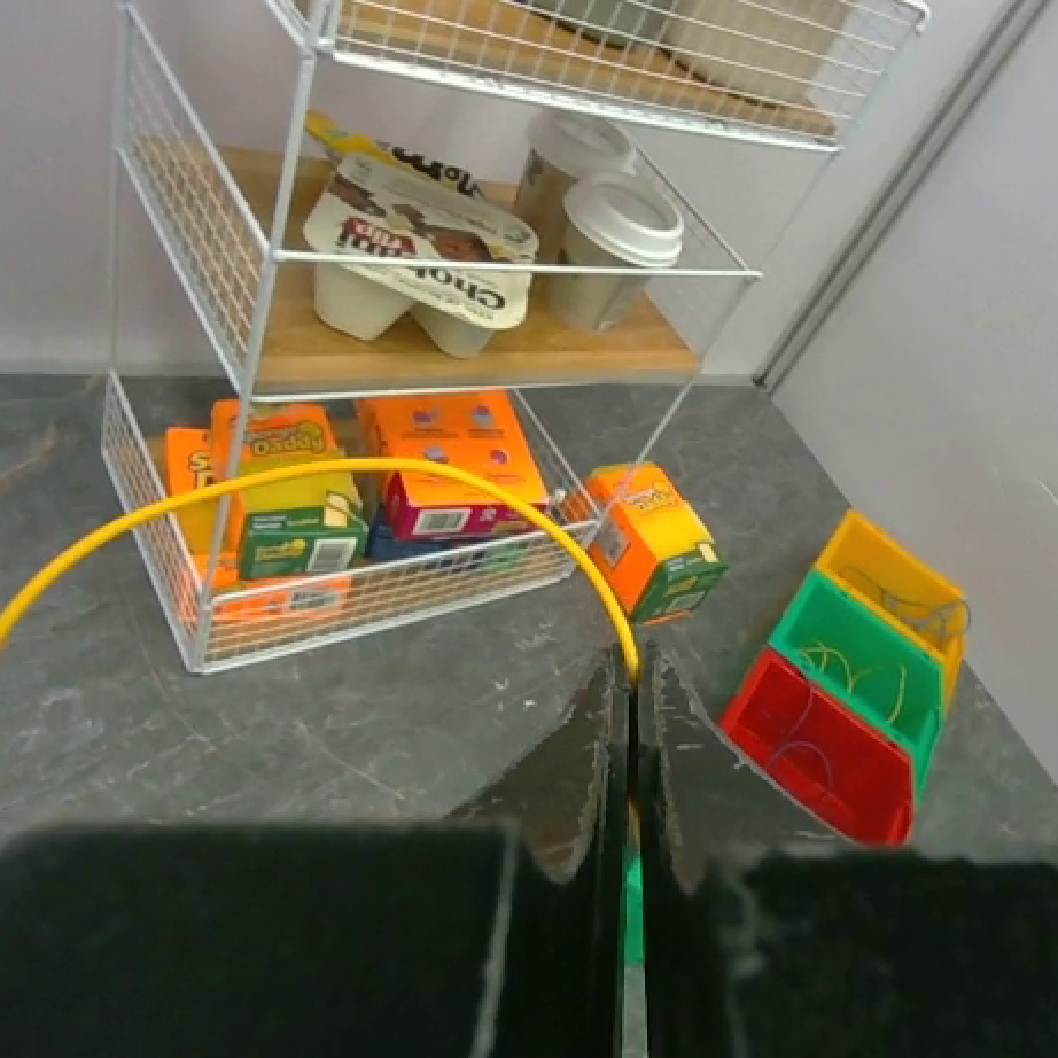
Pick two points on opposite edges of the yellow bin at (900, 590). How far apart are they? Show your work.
Real size ≈ 17.6 cm
Edge pixels: (841, 525), (962, 659)
Size in pixels = sqrt((962 - 841)^2 + (659 - 525)^2) = 181 px
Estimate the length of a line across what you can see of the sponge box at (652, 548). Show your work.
Real size ≈ 14.1 cm
Edge pixels: (602, 469), (691, 609)
Size in pixels = sqrt((691 - 602)^2 + (609 - 469)^2) = 166 px
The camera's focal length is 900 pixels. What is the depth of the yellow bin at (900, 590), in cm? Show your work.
Distance from the camera = focal length * real size / size in pixels = 900 * 17.6 / 181 = 87.5 cm
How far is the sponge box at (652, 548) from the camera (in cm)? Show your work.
Distance from the camera = focal length * real size / size in pixels = 900 * 14.1 / 166 = 76.4 cm
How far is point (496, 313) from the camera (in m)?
0.440
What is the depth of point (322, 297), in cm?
43.0
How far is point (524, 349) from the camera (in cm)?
50.9
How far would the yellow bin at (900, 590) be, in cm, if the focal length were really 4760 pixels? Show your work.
Distance from the camera = focal length * real size / size in pixels = 4760 * 17.6 / 181 = 462.9 cm
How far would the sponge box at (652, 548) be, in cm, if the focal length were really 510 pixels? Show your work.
Distance from the camera = focal length * real size / size in pixels = 510 * 14.1 / 166 = 43.3 cm
